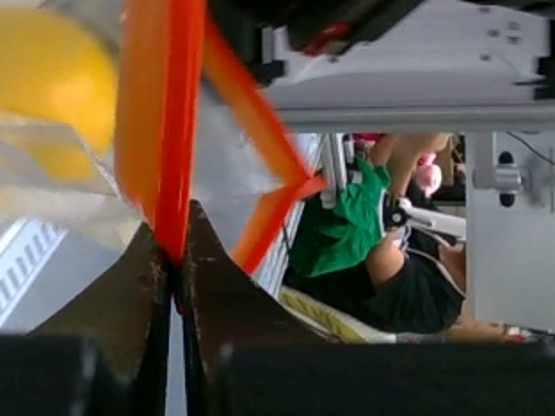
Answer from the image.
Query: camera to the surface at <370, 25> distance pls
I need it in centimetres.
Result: 23.0 centimetres.
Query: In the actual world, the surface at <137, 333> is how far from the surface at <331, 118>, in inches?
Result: 33.3 inches.
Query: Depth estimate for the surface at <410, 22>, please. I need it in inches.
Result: 20.4 inches.
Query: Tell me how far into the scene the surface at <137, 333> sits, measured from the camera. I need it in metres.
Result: 0.081 metres.
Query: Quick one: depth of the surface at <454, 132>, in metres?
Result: 0.885 metres.
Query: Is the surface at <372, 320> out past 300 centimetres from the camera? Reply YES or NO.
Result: NO.
